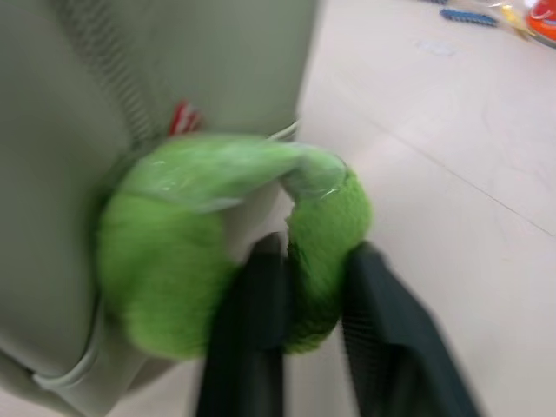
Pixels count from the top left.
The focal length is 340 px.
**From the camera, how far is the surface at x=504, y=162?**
24.5 cm

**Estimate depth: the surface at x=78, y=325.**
6.8 cm

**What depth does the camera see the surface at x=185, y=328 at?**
7.0 cm

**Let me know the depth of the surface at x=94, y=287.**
7.0 cm

